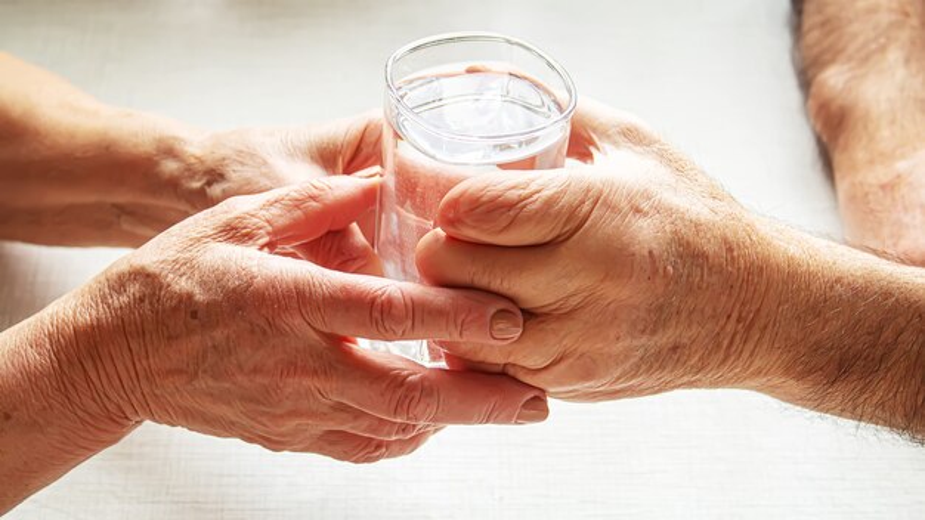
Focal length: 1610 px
Query: What width must the gripper clear to close on the clear drinking glass at column 460, row 136?
Result: Probably around 6.7 cm.
Query: Let me know the length of the clear drinking glass at column 460, row 136.
Result: It's 12.0 cm long.
